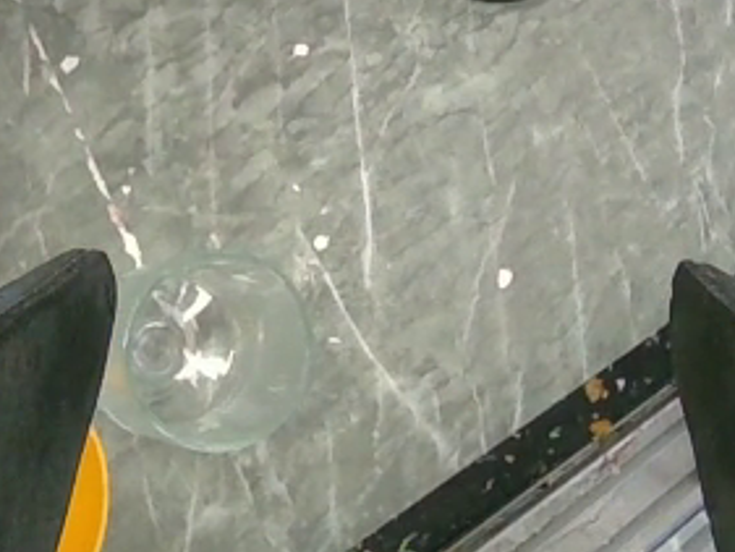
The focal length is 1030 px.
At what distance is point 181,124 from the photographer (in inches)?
18.28

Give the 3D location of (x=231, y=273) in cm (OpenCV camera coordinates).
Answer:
(-6.2, -0.2, 47.3)

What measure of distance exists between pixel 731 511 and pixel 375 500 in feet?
1.262

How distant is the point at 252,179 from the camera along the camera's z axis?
479mm

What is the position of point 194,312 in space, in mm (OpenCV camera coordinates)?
(-77, 15, 464)

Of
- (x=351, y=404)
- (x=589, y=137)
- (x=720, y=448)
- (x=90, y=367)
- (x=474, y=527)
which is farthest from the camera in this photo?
(x=589, y=137)

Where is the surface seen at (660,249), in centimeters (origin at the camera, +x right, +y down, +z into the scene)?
(17.0, -1.6, 59.3)

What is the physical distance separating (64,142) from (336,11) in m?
0.151

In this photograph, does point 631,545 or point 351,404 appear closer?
point 351,404

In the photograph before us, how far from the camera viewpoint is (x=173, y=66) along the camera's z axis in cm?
46.4

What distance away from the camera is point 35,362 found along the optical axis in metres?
0.127

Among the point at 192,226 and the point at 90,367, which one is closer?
the point at 90,367

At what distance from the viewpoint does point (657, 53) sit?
603mm

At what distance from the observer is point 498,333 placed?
538 millimetres

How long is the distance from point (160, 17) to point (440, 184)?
16.4cm

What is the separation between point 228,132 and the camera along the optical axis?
1.558ft

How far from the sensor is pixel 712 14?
627mm

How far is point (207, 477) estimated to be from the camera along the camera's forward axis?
464mm

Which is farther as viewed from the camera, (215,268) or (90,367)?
(215,268)

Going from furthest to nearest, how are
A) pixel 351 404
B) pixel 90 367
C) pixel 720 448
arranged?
1. pixel 351 404
2. pixel 90 367
3. pixel 720 448

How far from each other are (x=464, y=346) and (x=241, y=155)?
0.150 meters

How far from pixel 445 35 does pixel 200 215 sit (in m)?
0.167

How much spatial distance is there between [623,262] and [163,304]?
265 mm
